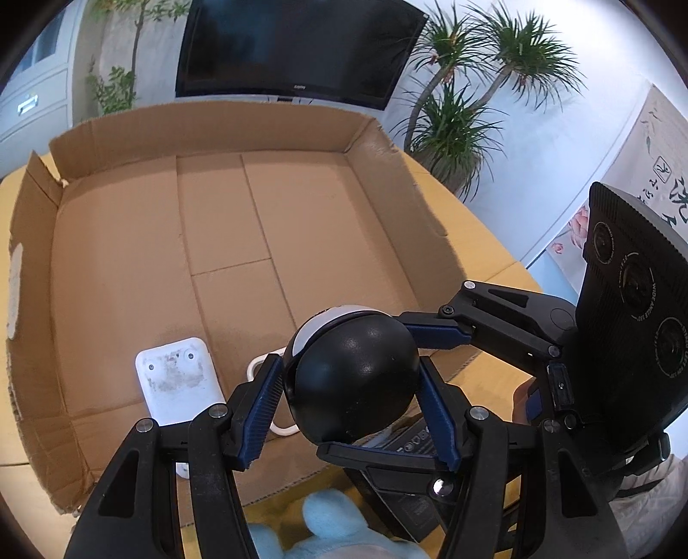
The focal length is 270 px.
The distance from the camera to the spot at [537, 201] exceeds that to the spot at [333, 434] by one hundred thirty-nine centimetres.
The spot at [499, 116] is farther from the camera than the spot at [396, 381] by one hundred twenty-six centimetres.
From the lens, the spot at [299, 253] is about thirty centimetres away.
